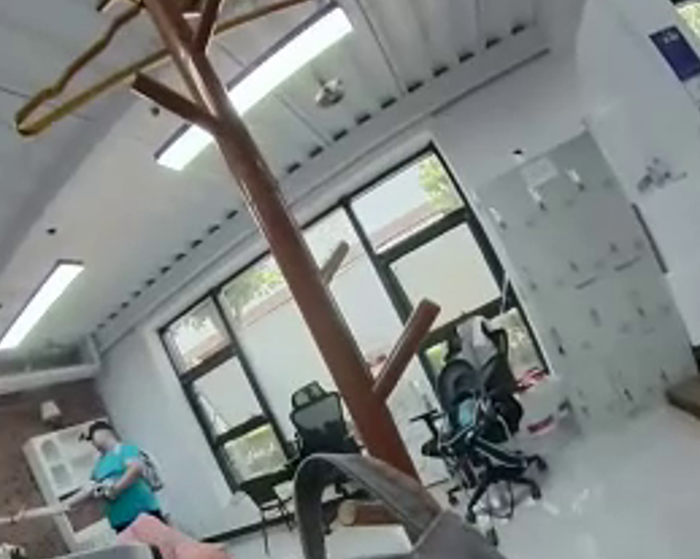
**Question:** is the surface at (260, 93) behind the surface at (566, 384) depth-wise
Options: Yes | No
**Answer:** No

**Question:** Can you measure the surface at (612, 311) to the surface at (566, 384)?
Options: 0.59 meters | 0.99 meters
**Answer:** 0.59 meters

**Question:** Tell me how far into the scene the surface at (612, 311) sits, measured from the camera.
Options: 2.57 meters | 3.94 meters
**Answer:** 2.57 meters

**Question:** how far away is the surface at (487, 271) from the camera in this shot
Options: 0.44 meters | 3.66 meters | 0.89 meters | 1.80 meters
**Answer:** 3.66 meters

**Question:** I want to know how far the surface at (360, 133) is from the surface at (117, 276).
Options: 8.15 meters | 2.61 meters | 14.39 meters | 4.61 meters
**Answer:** 2.61 meters

